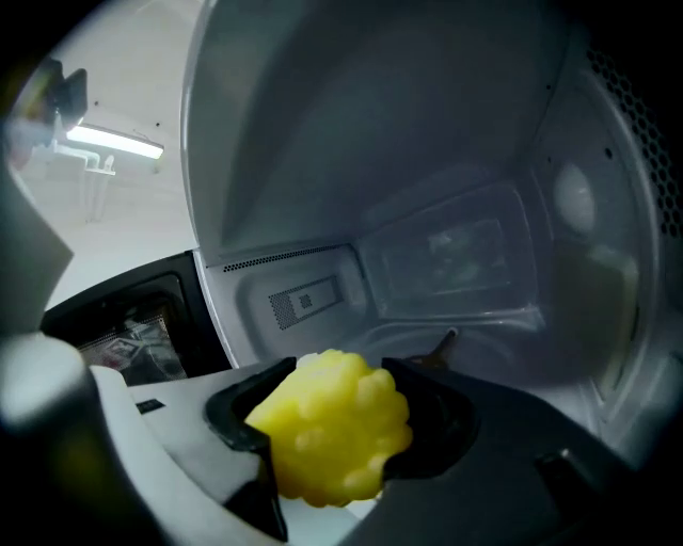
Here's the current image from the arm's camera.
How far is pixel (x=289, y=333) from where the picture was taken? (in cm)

Approximately 19.1 cm.

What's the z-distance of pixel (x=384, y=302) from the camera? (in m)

Approximately 0.291 m.

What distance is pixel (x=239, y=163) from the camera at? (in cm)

Approximately 8.1 cm.

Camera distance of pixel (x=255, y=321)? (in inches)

Approximately 6.5 in.

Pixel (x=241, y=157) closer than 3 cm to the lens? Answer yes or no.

No.

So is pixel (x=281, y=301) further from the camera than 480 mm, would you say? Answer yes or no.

No.

